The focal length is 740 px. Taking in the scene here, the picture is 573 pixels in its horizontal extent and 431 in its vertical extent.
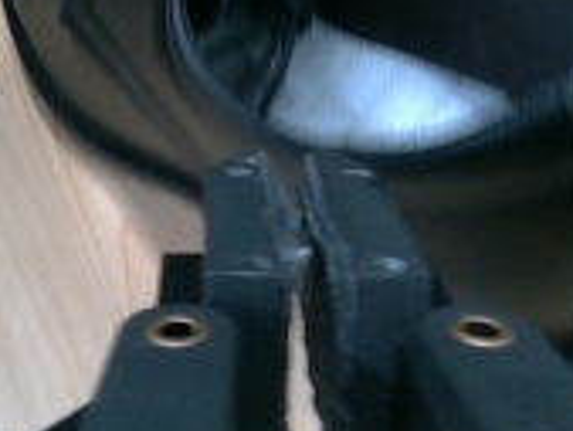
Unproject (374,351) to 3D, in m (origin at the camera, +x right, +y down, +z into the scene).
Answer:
(0.009, 0.014, 0.078)

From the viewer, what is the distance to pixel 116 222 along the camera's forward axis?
231 mm

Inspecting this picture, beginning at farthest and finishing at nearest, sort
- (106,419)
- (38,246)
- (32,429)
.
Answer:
(38,246) > (32,429) > (106,419)

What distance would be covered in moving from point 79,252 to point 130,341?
0.167 metres

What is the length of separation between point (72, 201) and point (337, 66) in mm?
97

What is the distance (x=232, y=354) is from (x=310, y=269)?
0.072ft

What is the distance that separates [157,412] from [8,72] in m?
0.251

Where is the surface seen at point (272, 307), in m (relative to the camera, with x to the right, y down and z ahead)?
(-0.002, 0.009, 0.077)

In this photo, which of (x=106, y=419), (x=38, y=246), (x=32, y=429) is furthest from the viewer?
(x=38, y=246)

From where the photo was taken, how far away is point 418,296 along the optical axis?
76mm

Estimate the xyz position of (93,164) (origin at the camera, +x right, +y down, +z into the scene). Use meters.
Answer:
(-0.066, -0.017, 0.245)

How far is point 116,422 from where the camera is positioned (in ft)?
0.191

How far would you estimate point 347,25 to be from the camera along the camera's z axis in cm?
23.6

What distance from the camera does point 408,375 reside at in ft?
0.238

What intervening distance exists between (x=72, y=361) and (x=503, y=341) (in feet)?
0.535

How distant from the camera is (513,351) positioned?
2.71 inches

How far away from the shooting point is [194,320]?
0.072m

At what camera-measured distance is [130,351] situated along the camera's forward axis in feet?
0.221

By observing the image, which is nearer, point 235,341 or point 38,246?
point 235,341

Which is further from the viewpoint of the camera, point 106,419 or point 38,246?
point 38,246

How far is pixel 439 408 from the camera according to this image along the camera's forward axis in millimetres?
66

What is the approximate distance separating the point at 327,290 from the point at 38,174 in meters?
0.191

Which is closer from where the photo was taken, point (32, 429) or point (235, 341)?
point (235, 341)
